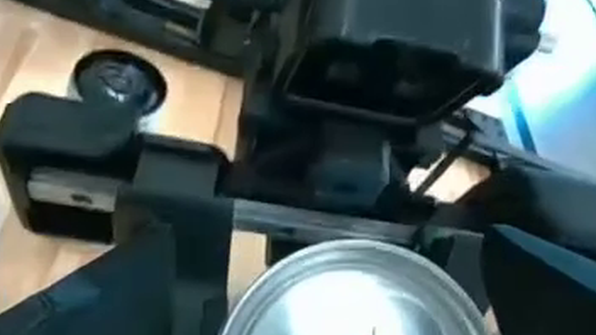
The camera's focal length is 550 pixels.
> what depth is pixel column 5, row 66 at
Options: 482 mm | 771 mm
482 mm
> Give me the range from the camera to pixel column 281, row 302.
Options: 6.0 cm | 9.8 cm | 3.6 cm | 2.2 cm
9.8 cm
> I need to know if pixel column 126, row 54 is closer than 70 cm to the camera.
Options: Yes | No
Yes
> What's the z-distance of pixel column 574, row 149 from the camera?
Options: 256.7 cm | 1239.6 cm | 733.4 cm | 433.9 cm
256.7 cm
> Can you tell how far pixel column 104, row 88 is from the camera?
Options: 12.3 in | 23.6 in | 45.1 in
12.3 in
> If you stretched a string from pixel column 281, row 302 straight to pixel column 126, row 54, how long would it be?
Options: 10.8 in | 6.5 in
10.8 in
